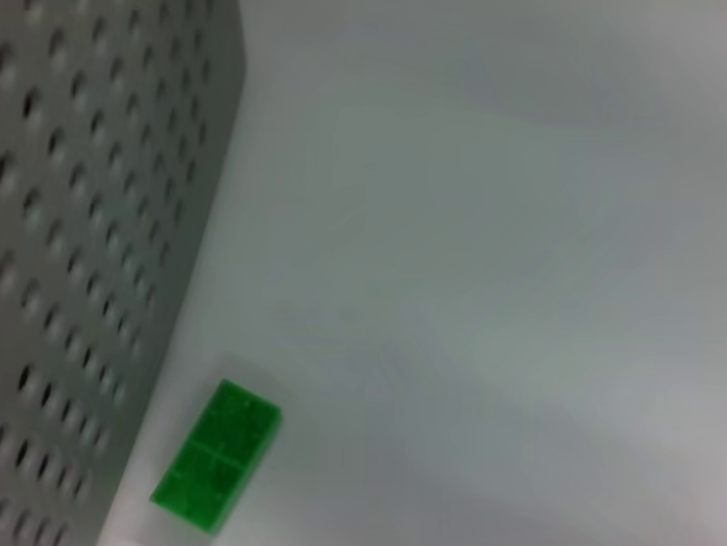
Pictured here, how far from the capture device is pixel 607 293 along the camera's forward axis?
0.766 ft

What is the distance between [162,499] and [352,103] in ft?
0.39

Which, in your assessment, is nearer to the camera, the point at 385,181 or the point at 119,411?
the point at 119,411

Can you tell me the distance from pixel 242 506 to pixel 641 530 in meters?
0.09

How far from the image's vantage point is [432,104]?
0.837ft

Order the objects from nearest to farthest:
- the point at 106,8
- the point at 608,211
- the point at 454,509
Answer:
1. the point at 106,8
2. the point at 454,509
3. the point at 608,211

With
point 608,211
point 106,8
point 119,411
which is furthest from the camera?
point 608,211

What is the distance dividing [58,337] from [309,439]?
8.3 centimetres

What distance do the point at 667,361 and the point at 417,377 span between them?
2.41 inches

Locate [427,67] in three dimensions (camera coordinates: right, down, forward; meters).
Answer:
(0.018, -0.058, 0.260)

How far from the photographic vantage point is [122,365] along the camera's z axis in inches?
7.30

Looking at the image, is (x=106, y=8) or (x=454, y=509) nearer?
(x=106, y=8)

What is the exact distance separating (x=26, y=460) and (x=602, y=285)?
0.475 feet

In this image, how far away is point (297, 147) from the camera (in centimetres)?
25.0

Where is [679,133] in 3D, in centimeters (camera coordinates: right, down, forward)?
(8.5, -3.8, 25.1)

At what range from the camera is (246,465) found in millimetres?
208

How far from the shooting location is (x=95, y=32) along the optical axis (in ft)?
0.47

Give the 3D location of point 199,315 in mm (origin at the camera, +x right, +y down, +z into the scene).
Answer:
(-41, 11, 232)

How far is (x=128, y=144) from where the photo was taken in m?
0.17

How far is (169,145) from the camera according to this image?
7.35 inches

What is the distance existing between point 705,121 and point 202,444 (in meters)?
0.16

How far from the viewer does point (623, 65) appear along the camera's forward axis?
259 mm

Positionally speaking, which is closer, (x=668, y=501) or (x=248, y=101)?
(x=668, y=501)
